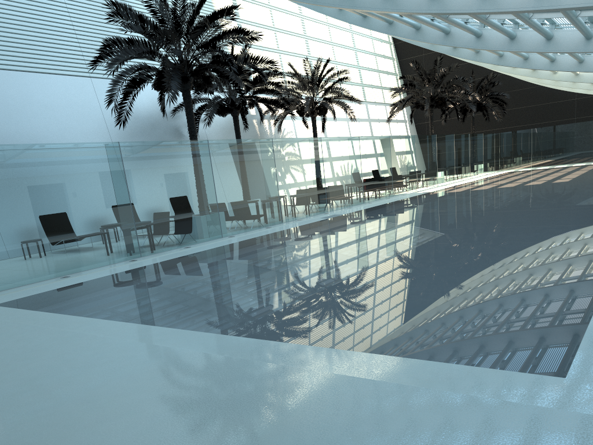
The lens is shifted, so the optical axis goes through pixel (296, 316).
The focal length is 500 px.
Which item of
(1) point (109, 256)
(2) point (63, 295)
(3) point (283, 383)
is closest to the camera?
(3) point (283, 383)

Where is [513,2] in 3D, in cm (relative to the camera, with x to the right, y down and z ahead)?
(376, -543, 873)

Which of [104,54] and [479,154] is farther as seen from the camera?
[479,154]

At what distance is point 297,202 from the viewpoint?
17.1 m

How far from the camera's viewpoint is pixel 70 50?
17919 mm

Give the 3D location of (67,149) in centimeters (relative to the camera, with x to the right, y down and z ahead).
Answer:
(-474, -345, 1045)

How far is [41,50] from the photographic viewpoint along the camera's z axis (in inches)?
673

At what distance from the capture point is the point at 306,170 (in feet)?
57.0

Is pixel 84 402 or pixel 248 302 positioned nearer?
pixel 84 402

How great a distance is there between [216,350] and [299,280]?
3056 mm

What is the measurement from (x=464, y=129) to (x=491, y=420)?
133ft

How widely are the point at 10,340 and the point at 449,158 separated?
27170mm

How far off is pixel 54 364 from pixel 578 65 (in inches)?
817

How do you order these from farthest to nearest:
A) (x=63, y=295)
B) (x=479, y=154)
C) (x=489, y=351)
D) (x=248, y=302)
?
1. (x=479, y=154)
2. (x=63, y=295)
3. (x=248, y=302)
4. (x=489, y=351)

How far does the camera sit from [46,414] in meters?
3.82

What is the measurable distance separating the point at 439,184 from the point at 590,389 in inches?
1029

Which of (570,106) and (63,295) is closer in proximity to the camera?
(63,295)

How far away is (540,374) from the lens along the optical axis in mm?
3624

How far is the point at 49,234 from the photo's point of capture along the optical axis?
404 inches

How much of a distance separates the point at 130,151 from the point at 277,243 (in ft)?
13.1

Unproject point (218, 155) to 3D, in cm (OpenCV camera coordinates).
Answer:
(-215, -444, 1395)

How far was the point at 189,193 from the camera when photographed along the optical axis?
1319 centimetres

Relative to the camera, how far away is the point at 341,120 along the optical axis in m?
32.0
